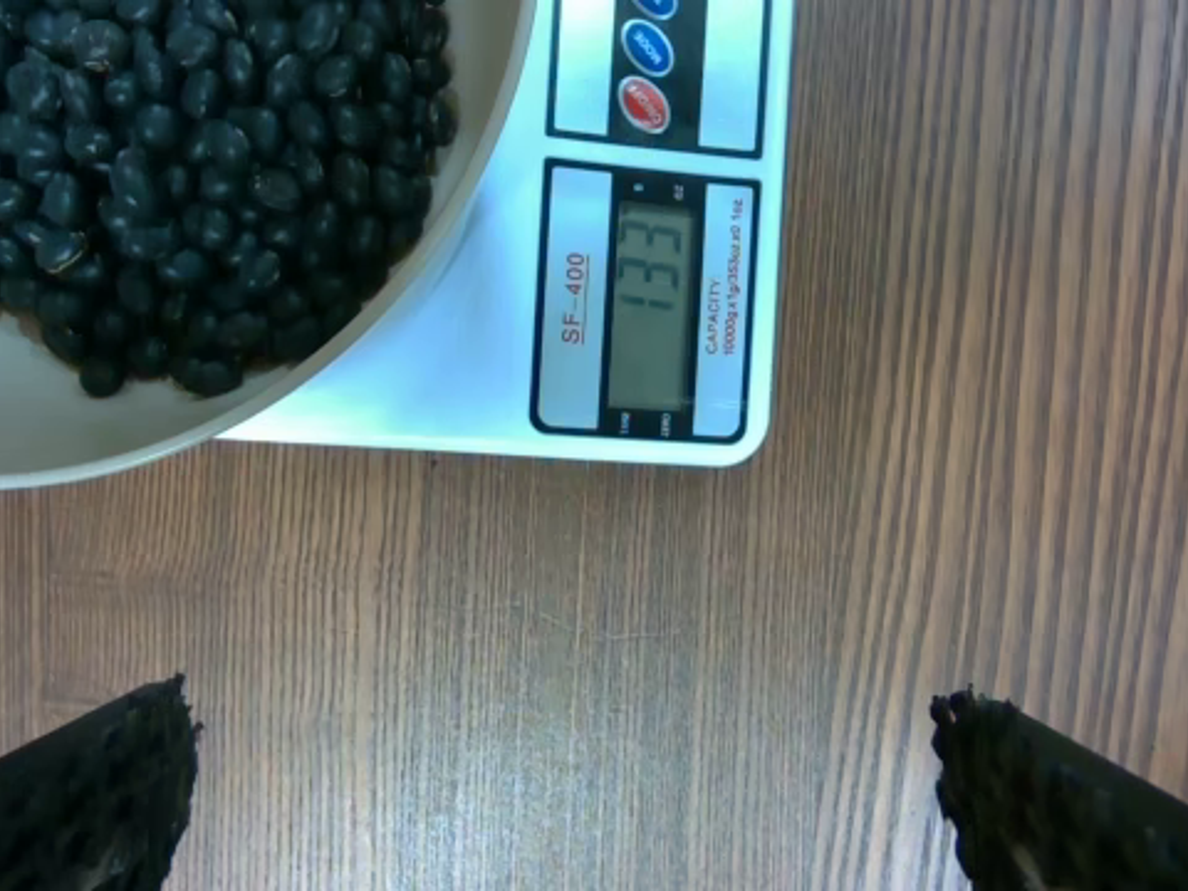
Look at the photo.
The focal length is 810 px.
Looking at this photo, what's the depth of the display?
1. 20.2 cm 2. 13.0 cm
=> 1. 20.2 cm
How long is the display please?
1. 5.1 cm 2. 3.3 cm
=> 1. 5.1 cm
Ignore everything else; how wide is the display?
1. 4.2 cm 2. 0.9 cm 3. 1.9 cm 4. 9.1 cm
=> 3. 1.9 cm
